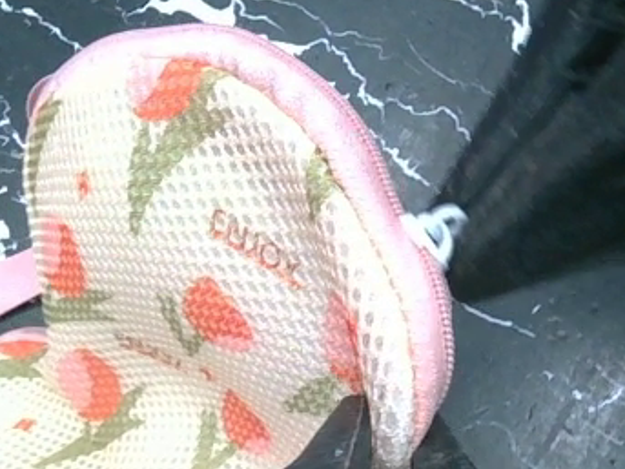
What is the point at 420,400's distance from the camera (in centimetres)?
11.7

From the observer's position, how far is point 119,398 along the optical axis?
0.223 m

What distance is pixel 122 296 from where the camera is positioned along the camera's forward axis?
0.633 ft

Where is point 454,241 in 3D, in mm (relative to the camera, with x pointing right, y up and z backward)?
(24, -1, -132)

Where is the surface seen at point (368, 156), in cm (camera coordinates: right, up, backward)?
(1.0, 1.3, -13.5)

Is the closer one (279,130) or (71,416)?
(279,130)

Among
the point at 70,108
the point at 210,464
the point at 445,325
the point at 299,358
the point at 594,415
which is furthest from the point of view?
the point at 594,415

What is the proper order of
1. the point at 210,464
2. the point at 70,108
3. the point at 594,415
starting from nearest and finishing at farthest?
1. the point at 70,108
2. the point at 210,464
3. the point at 594,415

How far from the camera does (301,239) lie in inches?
5.69

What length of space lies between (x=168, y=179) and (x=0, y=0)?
208mm

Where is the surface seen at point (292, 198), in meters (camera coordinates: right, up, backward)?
(-0.003, 0.006, -0.142)

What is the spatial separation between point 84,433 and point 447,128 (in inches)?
6.89

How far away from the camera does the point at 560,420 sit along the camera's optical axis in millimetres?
283

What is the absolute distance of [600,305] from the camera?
0.293 meters

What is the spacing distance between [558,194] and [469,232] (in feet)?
0.060

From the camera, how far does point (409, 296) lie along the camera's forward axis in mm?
120

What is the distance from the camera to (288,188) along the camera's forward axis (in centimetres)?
14.2

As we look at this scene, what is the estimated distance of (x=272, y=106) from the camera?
5.66 inches

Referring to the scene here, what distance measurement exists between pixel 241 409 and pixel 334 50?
0.177 m

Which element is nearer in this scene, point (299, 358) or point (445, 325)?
point (445, 325)

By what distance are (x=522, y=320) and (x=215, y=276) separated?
164 millimetres

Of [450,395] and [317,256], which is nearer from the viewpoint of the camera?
[317,256]

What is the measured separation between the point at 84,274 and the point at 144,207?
0.125 feet
